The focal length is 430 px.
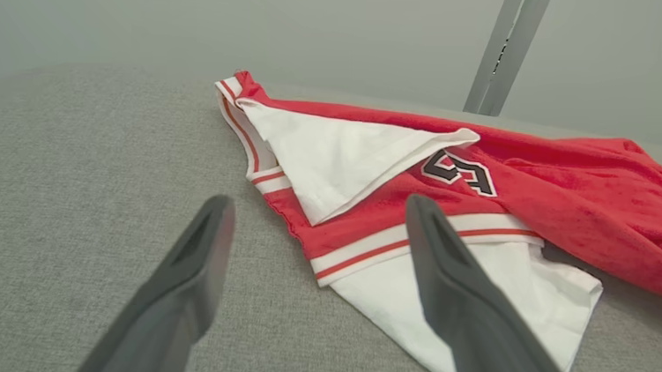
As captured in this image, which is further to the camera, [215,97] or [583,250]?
[215,97]

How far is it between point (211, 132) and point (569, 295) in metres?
0.275

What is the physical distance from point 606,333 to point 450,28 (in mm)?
623

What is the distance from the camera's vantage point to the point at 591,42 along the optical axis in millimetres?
784

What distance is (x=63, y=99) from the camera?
1.207 feet

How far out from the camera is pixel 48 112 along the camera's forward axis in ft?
1.131

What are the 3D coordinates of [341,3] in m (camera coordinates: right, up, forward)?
(0.017, 0.306, 0.724)

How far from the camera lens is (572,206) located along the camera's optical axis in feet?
0.868

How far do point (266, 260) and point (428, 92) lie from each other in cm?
65.4

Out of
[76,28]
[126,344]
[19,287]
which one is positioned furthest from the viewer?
[76,28]

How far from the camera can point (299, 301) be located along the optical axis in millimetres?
228

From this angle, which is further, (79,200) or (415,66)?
(415,66)

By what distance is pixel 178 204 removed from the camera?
27.0cm

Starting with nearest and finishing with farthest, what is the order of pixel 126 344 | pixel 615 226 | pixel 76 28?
pixel 126 344, pixel 615 226, pixel 76 28

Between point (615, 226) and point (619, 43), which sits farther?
point (619, 43)

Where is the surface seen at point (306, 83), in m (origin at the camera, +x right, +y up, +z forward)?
(-0.046, 0.190, 0.797)

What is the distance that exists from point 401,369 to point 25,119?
1.110 ft

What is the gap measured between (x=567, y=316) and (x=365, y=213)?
0.409 ft

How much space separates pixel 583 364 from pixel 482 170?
12.4 centimetres

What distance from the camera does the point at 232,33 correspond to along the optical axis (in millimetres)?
740

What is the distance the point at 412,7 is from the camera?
0.733m

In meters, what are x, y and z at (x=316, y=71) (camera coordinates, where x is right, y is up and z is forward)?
(-0.028, 0.209, 0.787)

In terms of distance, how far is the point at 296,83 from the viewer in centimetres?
79.5
